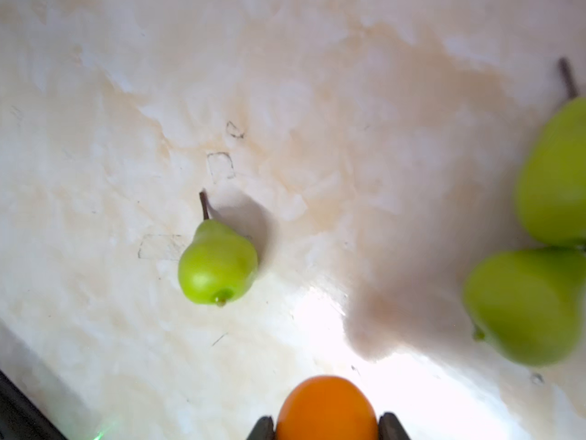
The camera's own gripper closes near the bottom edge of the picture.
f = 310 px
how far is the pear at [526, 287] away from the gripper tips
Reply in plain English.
The straight-line distance between the gripper tips and the pear at [526, 287] is 6.9 cm.
